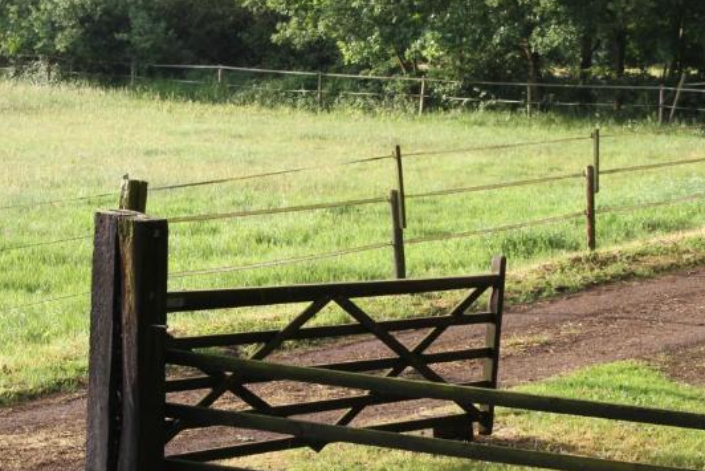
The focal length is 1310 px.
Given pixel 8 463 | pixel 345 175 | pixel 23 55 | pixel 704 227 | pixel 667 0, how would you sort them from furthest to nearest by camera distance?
pixel 23 55, pixel 667 0, pixel 345 175, pixel 704 227, pixel 8 463

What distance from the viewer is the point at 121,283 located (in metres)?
6.41

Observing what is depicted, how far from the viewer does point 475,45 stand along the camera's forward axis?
120 ft

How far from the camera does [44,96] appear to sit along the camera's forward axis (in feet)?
135

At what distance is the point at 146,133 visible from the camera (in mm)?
32031

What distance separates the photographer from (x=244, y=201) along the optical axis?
20.5 meters

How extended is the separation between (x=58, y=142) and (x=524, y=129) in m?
11.9

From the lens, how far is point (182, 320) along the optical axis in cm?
1262

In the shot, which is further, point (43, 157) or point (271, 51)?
point (271, 51)

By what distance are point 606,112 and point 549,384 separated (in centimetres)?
2715

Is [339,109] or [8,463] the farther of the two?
[339,109]

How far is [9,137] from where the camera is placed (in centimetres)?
3033

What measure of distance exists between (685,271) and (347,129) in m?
19.6

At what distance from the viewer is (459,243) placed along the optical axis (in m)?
16.3

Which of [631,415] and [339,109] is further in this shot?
[339,109]

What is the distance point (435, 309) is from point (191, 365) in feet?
22.9

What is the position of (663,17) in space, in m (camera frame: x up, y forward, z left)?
(6.01, 35.56, -8.58)

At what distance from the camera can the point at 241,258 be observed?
51.7ft

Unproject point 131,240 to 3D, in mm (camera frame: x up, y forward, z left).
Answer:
(-24, 6359, 1048)

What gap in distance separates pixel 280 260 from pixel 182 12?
35.6 meters

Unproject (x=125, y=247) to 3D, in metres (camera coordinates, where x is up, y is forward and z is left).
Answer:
(-0.06, 6.39, 1.08)

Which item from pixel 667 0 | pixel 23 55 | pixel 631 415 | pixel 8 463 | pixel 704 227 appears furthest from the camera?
pixel 23 55

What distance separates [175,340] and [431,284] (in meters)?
2.03
